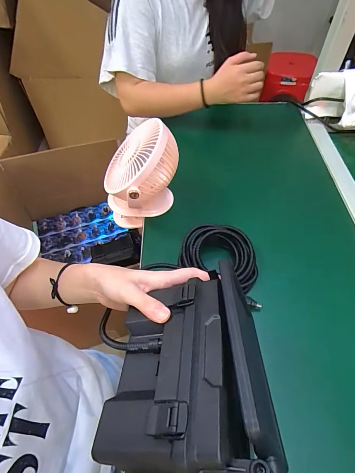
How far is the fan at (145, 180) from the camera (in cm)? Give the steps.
Edge pixels: (149, 119), (135, 228)
Actual span ≈ 20.0 cm
Span in pixels = √((149 - 135)² + (228 - 119)²) = 110 px
Focal length ≈ 290 px
Distance = focal length · actual span / span in pixels = 290 · 20.0 / 110 = 52.7 cm
